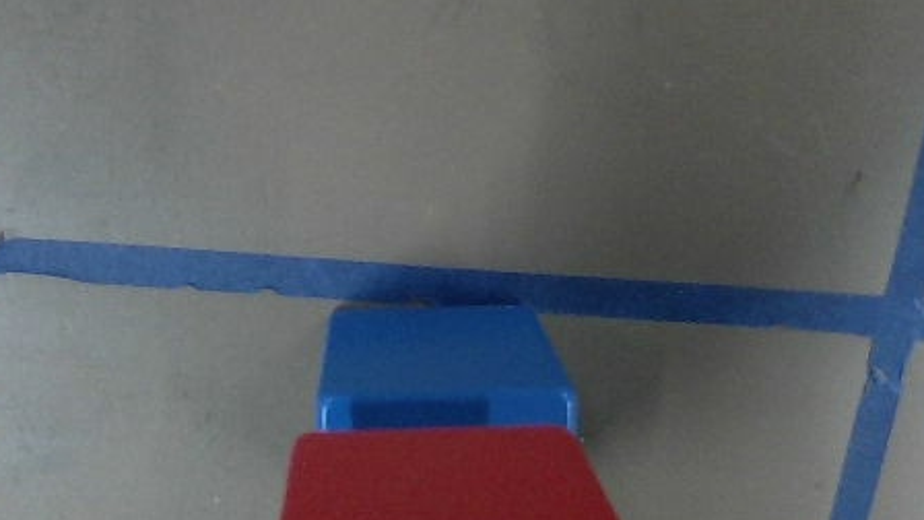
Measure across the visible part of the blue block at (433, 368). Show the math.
Physical span ≈ 4.7 cm
Endpoints: (324, 368), (562, 368)
Span in pixels = 562 - 324 = 238 px
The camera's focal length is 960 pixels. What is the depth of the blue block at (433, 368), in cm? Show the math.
Distance = focal length * physical span / span in pixels = 960 * 4.7 / 238 = 19.0 cm
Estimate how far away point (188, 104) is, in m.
0.21
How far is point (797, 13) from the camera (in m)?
0.21
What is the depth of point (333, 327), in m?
0.22
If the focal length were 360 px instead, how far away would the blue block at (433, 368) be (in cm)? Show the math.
Distance = focal length * physical span / span in pixels = 360 * 4.7 / 238 = 7.1 cm
